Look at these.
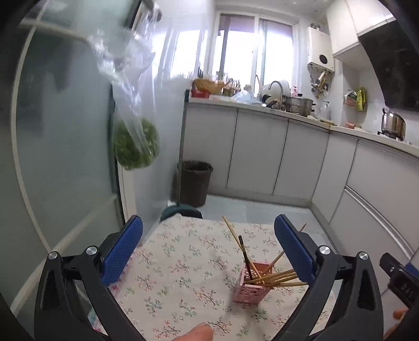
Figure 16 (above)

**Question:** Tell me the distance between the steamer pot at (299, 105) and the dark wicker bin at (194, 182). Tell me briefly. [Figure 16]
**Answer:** About 1.13 meters, straight-line.

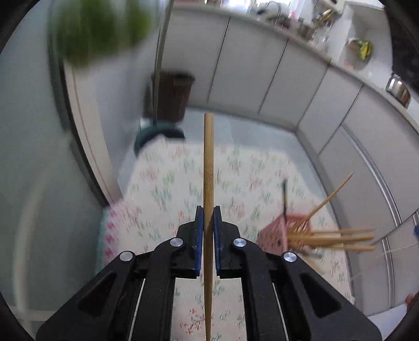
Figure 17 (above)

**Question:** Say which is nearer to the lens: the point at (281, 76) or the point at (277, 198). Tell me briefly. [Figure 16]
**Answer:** Closer: the point at (277, 198)

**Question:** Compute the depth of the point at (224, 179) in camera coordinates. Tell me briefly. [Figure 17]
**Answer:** 0.41 meters from the camera.

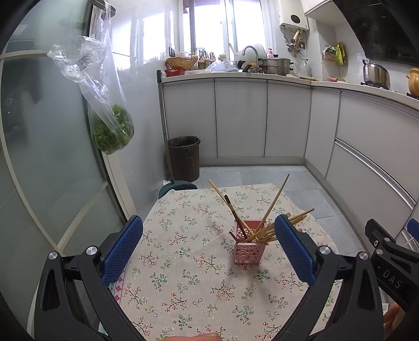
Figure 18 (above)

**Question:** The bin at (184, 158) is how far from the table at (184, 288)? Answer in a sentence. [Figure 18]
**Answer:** I get 0.88 meters.

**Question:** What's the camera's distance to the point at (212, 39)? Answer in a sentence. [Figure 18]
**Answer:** The depth is 1.42 meters.

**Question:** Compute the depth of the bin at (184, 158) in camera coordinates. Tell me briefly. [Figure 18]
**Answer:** 1.10 meters, roughly.

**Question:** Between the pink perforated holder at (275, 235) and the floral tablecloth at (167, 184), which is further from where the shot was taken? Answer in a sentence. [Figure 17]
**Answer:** I think the floral tablecloth.

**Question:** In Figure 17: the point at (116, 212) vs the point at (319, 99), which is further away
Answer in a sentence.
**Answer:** The point at (319, 99) is more distant.

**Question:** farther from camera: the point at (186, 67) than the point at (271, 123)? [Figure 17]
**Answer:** No

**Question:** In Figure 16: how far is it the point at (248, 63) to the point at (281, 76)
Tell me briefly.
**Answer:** Estimated: 0.42 meters.

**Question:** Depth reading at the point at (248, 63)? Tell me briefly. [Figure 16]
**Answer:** 1.59 meters.

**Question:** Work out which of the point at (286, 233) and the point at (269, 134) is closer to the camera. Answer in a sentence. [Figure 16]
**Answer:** That would be the point at (286, 233).

